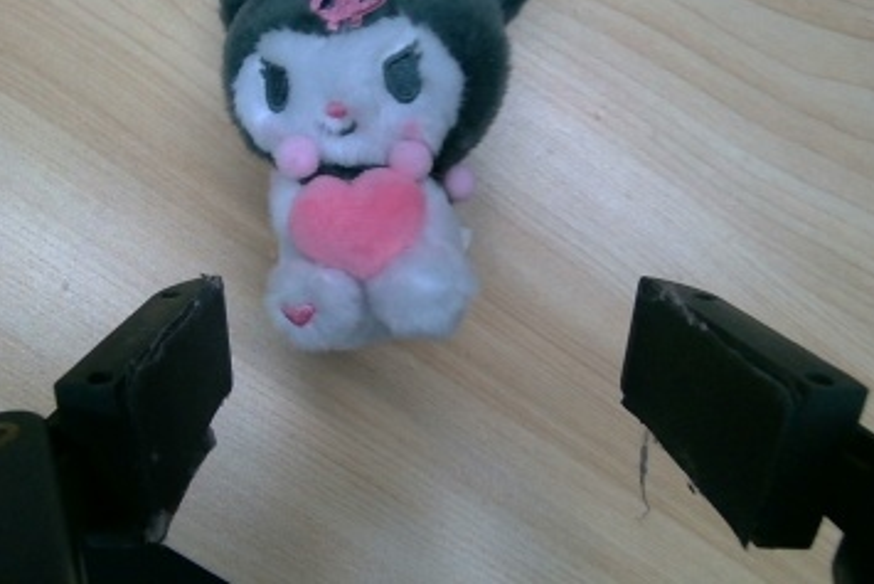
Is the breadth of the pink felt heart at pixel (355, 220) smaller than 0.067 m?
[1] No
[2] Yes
2
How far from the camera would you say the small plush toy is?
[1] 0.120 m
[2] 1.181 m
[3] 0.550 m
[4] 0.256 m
1
